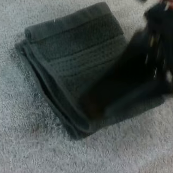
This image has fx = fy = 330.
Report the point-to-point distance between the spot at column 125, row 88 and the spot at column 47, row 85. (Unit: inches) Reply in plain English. Best guess: 4.4in.
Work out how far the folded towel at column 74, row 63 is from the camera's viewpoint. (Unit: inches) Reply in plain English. 15.5in.
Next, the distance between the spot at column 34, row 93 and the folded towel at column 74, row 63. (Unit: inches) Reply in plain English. About 2.4in apart.
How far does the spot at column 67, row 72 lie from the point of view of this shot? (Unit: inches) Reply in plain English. About 15.1in.
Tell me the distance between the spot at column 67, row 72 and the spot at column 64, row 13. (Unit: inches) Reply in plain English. Looks like 3.9in.
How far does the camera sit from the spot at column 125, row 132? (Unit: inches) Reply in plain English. Close to 15.3in.
